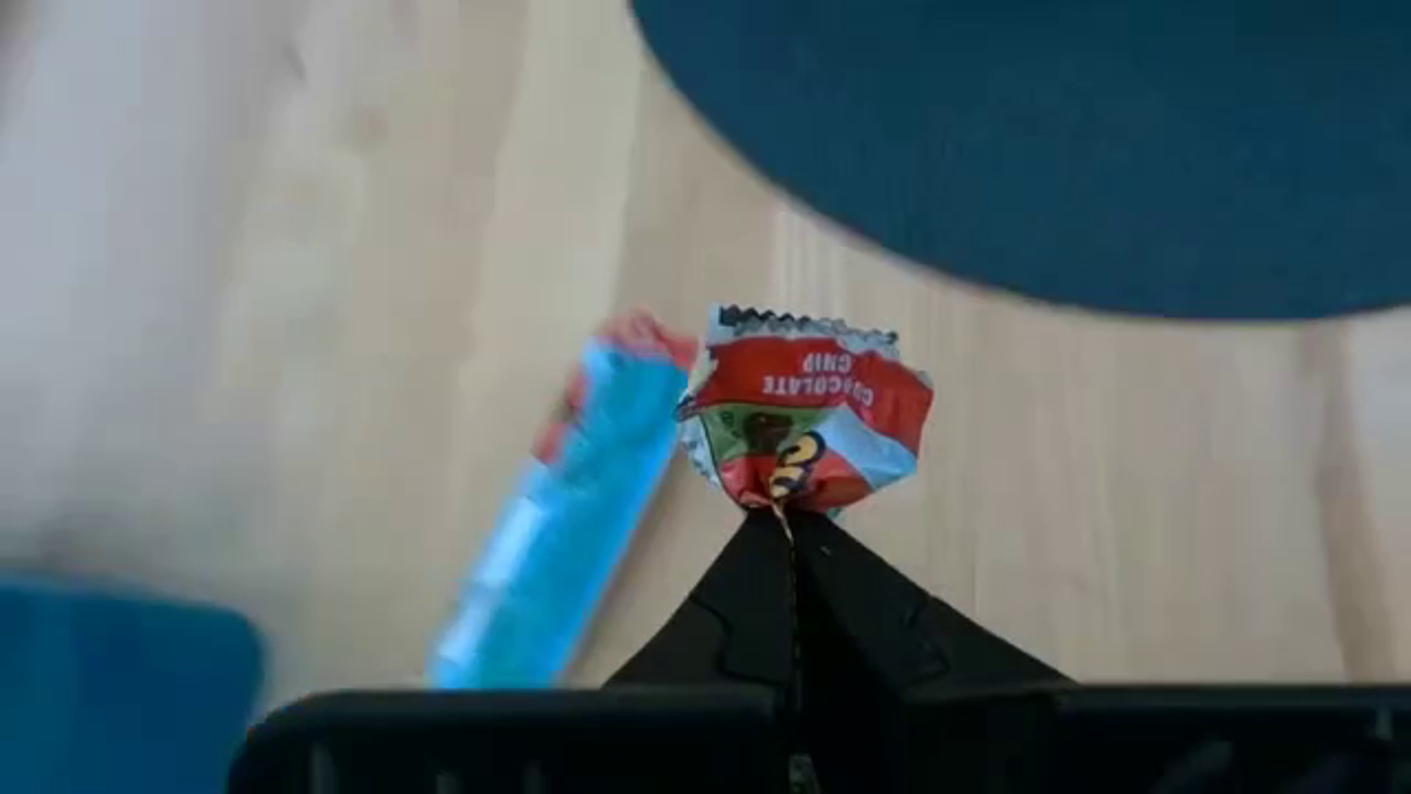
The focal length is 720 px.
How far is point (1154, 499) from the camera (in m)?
0.176
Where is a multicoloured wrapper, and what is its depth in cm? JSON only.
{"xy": [801, 415], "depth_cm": 9.9}
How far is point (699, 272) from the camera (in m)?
0.214
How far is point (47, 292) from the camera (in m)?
0.253
